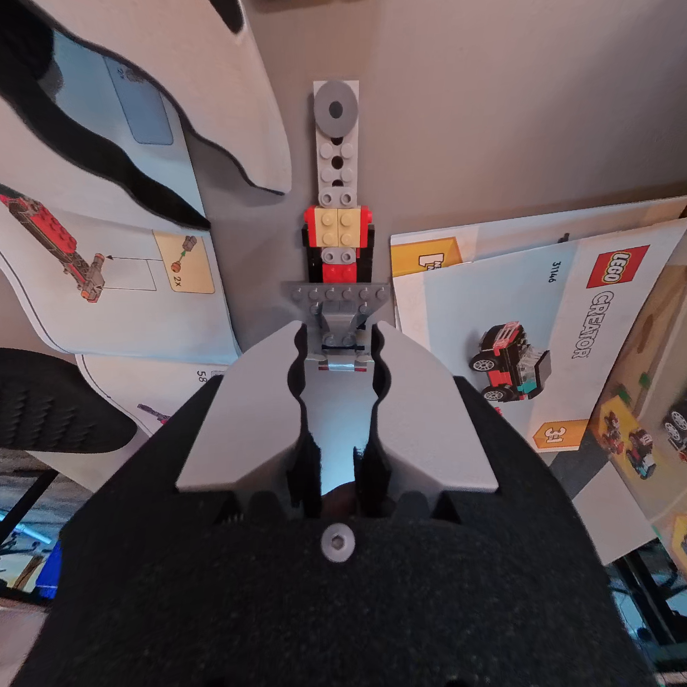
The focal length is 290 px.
Give me the depth of the model near (x=338, y=230). Use centimeters. Round it. Digits only. Answer: 13
Which is more close to camera, the surface at (x=132, y=517) or the surface at (x=433, y=189)? Answer: surface at (x=132, y=517)
Does the surface at (x=422, y=326) or the surface at (x=61, y=139) sit farther from the camera? Answer: surface at (x=422, y=326)
